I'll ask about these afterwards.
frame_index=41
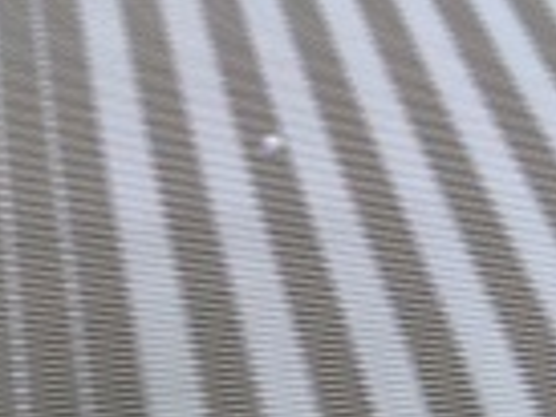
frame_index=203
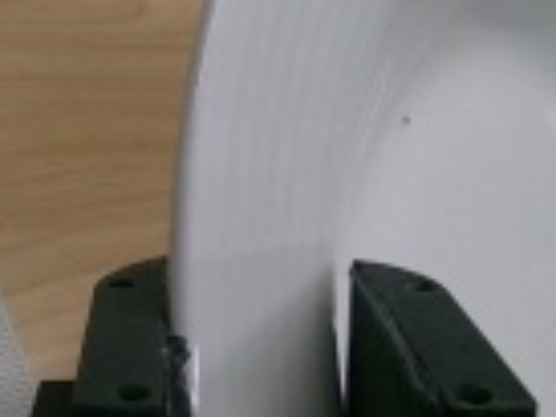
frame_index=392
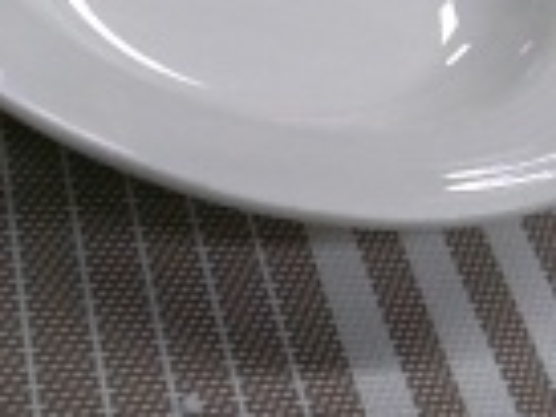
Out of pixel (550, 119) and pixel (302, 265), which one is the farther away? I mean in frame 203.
Pixel (550, 119)
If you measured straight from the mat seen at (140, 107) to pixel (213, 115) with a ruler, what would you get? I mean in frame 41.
1.9 centimetres
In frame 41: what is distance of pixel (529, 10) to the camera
27.1 centimetres
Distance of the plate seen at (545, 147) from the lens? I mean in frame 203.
19.2 centimetres
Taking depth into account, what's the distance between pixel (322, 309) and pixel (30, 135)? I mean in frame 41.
8.4 centimetres
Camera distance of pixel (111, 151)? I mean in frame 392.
14.3 centimetres
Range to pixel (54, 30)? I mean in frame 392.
16.7 centimetres
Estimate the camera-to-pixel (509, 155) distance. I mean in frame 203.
18.4 centimetres
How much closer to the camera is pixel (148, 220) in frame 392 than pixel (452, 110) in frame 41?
5.6 centimetres
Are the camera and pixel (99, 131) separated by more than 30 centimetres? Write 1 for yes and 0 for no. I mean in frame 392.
0
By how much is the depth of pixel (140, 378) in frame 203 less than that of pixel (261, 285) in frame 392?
10.5 centimetres
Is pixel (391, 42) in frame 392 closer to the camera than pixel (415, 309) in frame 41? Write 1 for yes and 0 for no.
0
